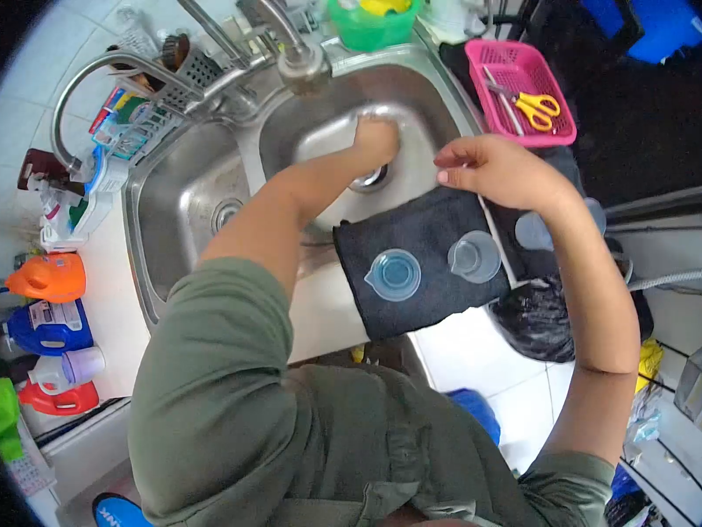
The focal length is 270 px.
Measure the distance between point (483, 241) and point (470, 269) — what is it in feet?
0.111

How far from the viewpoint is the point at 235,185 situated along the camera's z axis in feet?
1.966

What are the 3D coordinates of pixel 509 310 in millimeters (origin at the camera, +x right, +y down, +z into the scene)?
(583, 171, 863)

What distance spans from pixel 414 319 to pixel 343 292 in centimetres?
10.0

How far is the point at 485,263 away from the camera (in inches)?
10.45

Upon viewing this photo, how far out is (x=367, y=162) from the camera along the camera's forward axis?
0.380 m

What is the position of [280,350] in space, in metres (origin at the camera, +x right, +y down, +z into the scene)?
(-0.050, 0.059, 0.175)

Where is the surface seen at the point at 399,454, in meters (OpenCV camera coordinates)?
(0.038, 0.160, 0.183)

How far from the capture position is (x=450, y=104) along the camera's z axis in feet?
1.136

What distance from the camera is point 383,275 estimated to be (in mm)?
284

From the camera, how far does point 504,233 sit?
0.314m

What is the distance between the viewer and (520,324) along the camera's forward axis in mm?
853

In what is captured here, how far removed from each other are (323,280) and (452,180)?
208mm

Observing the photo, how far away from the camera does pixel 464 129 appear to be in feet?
1.122

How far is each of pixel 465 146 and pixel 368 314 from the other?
23.6 cm

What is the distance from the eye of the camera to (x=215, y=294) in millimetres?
154
